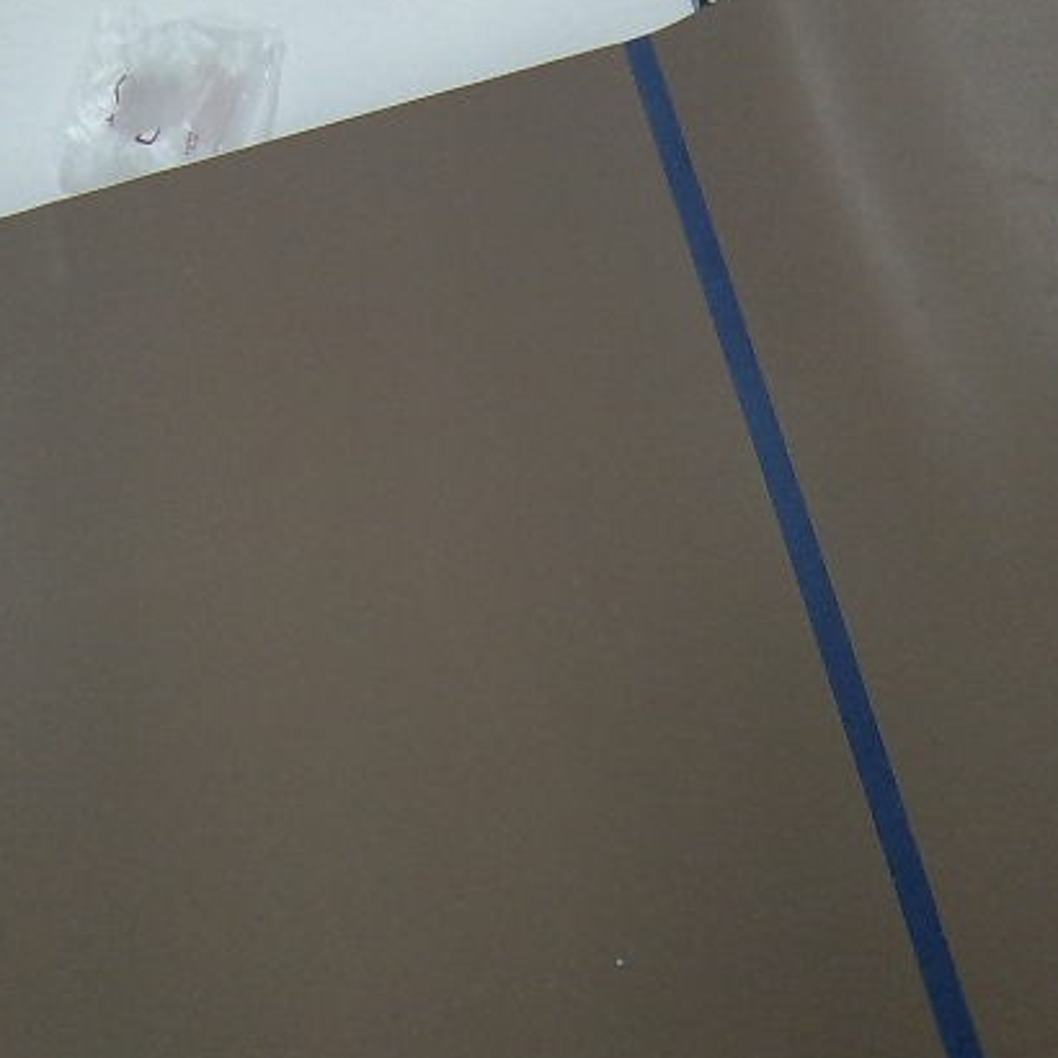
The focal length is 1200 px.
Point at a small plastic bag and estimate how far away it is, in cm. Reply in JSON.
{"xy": [171, 86], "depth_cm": 59.0}
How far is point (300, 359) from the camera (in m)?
0.44
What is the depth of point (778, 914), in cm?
36.9
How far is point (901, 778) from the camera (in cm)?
37.4
